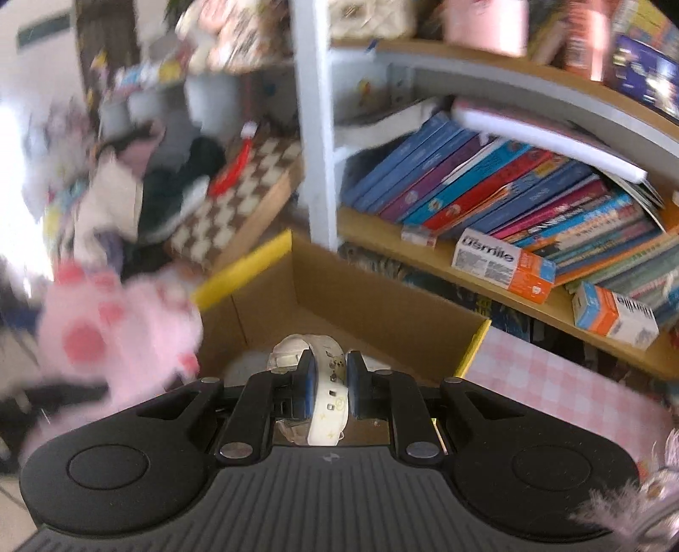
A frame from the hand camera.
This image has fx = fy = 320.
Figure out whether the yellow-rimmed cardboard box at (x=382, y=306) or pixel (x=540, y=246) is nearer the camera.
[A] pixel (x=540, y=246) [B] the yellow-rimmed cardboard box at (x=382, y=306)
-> [B] the yellow-rimmed cardboard box at (x=382, y=306)
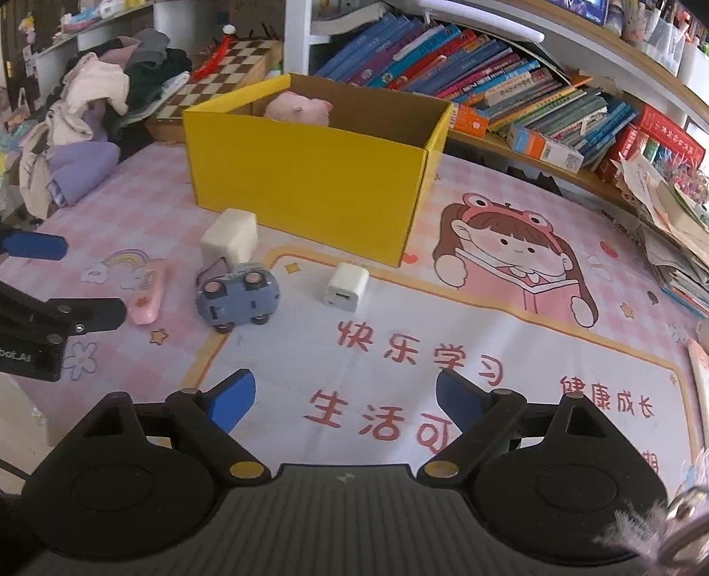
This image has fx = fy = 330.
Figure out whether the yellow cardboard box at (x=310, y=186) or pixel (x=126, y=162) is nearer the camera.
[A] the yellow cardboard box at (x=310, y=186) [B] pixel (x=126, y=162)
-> [A] the yellow cardboard box at (x=310, y=186)
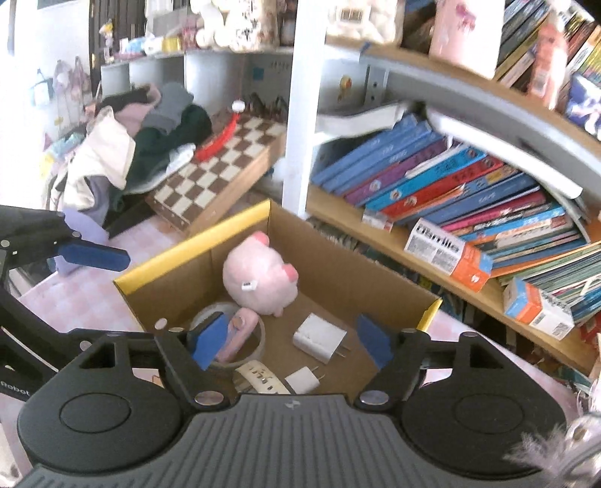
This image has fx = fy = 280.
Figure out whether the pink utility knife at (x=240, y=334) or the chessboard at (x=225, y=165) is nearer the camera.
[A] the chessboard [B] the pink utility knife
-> [B] the pink utility knife
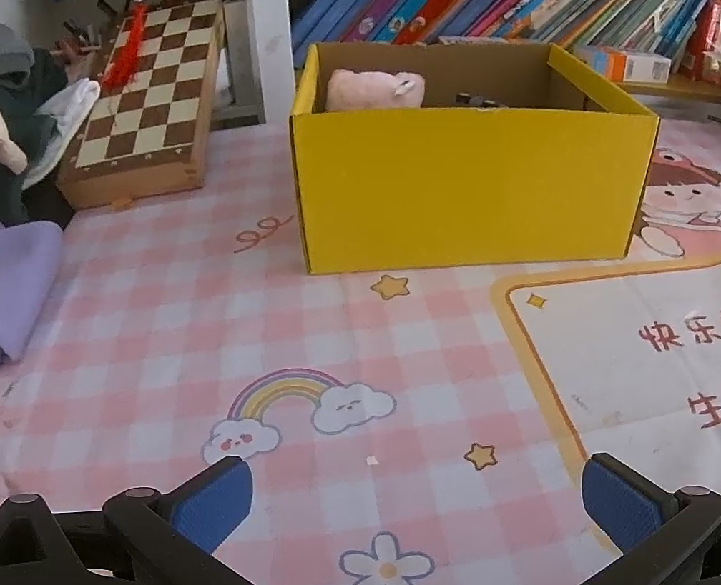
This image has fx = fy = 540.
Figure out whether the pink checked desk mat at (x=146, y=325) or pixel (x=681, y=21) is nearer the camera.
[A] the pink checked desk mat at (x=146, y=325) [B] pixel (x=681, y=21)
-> [A] the pink checked desk mat at (x=146, y=325)
